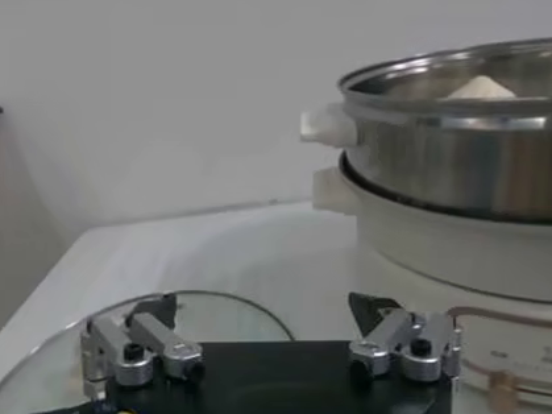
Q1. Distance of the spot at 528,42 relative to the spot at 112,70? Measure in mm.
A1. 534 millimeters

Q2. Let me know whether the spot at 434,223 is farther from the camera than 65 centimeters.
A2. No

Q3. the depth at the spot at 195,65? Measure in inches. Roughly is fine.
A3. 25 inches

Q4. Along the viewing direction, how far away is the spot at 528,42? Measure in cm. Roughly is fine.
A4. 45 centimeters

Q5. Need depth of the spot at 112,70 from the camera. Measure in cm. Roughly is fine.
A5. 63 centimeters

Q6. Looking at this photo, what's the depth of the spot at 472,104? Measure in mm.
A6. 249 millimeters

